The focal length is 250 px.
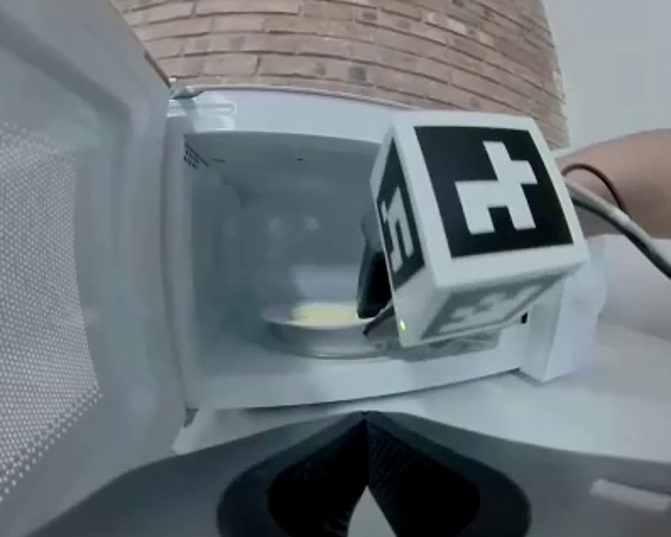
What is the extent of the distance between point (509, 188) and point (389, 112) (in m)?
0.138

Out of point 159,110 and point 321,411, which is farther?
point 321,411

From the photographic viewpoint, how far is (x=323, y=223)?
44.8cm

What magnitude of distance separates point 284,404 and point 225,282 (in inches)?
7.21

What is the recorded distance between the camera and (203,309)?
21.2 cm

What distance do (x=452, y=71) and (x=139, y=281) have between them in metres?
0.734

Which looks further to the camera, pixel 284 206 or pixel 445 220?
pixel 284 206

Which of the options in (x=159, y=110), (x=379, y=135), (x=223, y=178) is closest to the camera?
(x=159, y=110)

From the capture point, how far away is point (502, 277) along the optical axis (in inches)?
2.70

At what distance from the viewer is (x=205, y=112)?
157 mm

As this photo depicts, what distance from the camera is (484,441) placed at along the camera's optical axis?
0.060 m

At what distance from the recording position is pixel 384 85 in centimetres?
49.3

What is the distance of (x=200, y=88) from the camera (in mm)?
153

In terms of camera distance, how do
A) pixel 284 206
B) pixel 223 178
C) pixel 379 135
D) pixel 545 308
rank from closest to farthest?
pixel 379 135 → pixel 545 308 → pixel 223 178 → pixel 284 206

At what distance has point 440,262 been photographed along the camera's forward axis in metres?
0.071

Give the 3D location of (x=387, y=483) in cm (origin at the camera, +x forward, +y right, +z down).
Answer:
(7.5, 1.8, 8.0)

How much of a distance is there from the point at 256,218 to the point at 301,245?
3.49 inches

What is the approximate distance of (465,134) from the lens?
0.079 m

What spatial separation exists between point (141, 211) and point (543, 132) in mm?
911

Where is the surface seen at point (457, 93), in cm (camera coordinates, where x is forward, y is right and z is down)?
(51.7, 28.0, -43.3)

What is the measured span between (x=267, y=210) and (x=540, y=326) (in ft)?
1.371

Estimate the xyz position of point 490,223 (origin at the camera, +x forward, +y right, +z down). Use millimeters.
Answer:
(72, 49, -15)

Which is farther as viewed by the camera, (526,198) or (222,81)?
(222,81)
